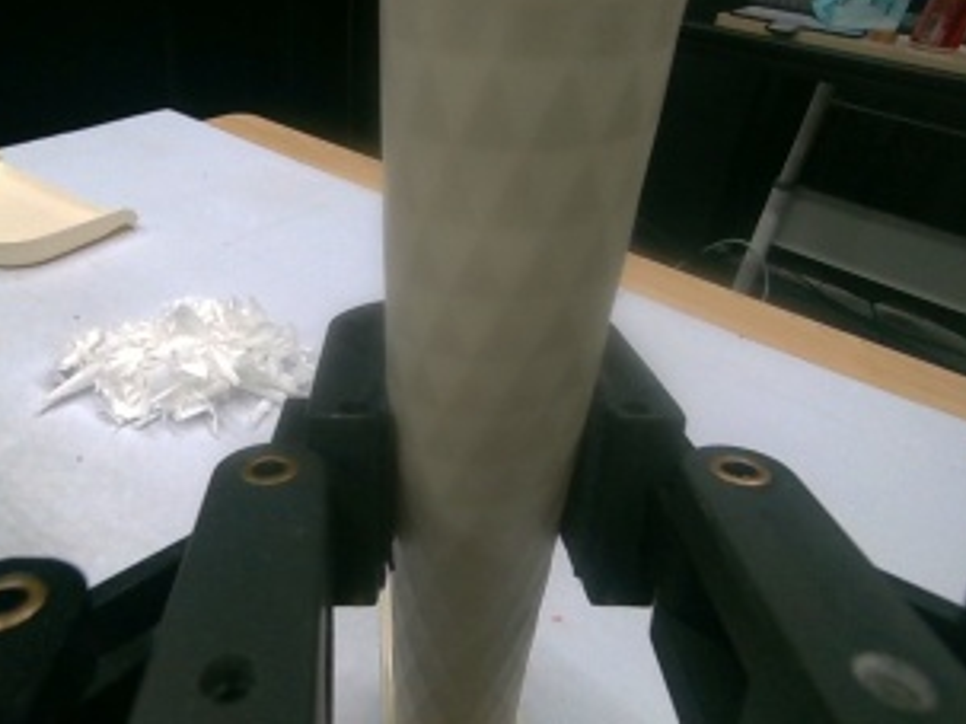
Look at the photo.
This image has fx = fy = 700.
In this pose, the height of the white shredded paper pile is 3 cm.
